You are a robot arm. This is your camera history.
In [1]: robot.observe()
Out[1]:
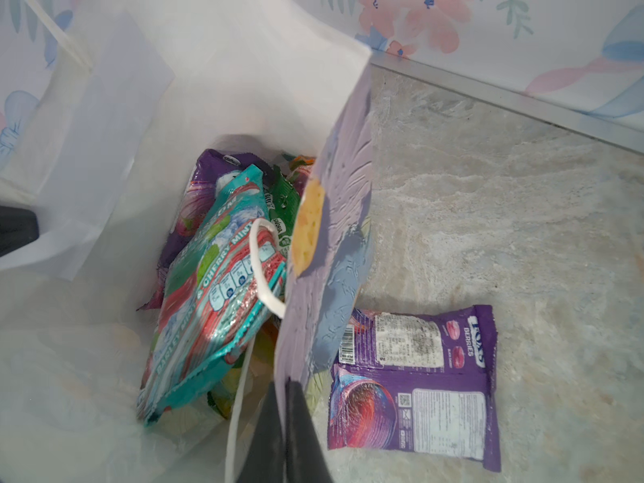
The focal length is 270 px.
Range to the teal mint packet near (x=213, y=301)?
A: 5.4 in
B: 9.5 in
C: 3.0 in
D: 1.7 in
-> A
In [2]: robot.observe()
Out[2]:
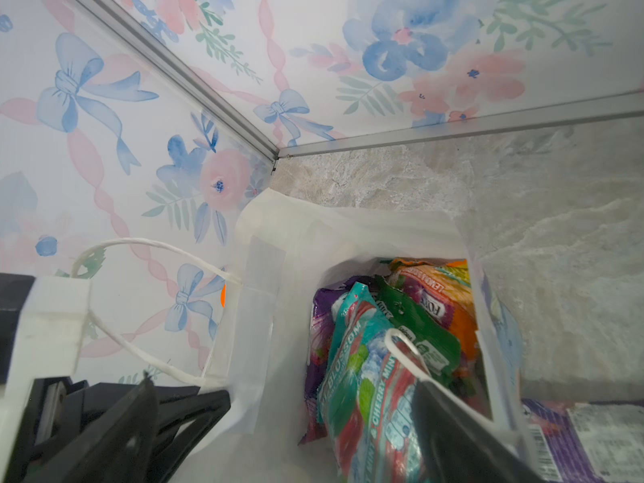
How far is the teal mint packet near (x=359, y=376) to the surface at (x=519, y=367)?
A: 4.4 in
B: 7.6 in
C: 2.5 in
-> B
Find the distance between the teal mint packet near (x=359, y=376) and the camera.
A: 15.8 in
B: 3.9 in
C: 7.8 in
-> C
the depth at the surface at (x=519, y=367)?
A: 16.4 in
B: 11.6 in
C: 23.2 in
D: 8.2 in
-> B
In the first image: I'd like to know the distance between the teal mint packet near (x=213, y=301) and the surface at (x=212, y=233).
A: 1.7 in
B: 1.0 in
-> A
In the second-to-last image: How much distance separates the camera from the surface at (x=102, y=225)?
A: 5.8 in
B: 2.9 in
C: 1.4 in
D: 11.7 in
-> A
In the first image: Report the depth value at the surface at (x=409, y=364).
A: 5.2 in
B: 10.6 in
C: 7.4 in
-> B
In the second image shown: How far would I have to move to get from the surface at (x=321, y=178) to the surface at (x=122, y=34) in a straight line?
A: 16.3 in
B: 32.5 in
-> A
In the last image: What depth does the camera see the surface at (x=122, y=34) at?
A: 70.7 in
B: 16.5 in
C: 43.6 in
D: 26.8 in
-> B
